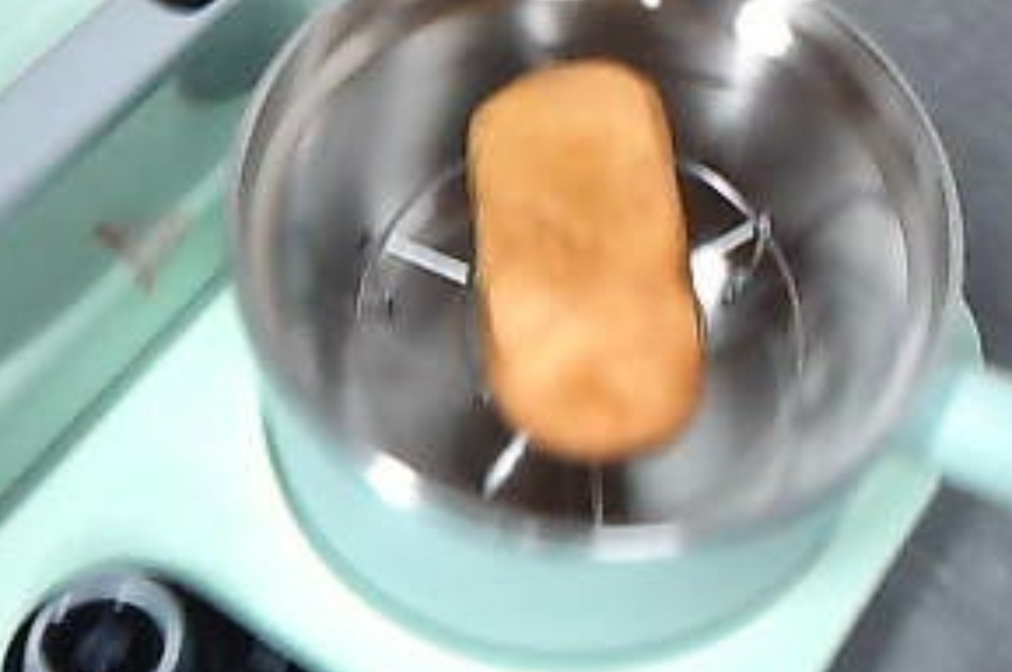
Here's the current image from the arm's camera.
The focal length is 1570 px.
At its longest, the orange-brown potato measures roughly 9.1 centimeters.
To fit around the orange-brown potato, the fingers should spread 4.5 centimeters.
